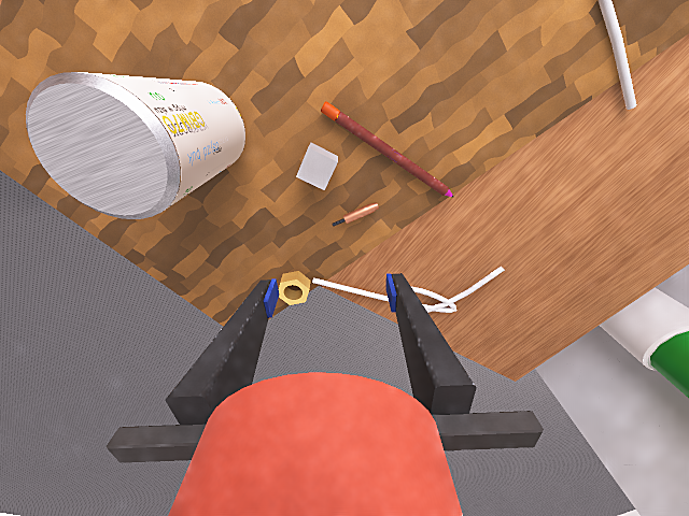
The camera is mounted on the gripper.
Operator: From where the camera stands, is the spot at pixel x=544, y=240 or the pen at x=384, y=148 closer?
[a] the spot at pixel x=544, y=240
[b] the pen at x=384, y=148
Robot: b
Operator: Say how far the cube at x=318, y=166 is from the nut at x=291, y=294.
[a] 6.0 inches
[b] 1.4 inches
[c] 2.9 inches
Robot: a
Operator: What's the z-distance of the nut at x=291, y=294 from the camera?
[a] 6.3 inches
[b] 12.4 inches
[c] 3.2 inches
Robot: b
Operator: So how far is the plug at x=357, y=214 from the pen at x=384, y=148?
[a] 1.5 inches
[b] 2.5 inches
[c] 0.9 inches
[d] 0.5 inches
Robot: b
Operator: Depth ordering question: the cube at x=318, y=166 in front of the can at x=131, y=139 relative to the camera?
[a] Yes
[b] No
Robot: b
